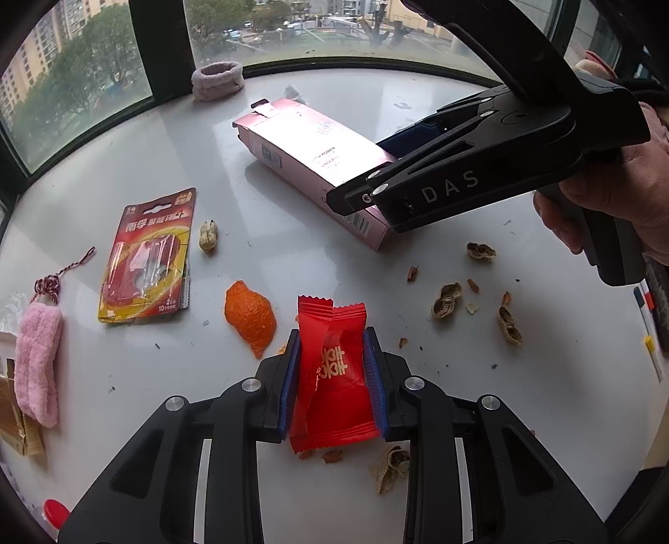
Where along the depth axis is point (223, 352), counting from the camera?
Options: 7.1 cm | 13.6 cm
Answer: 13.6 cm
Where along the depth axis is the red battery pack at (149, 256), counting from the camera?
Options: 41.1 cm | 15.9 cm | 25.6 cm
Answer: 15.9 cm
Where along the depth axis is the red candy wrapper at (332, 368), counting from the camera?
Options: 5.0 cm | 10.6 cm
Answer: 10.6 cm
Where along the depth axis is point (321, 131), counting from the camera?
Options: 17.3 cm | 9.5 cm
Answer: 17.3 cm
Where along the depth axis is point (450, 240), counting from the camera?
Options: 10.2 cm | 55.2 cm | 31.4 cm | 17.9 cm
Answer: 17.9 cm
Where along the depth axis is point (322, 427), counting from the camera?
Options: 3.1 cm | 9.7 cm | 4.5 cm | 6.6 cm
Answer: 9.7 cm
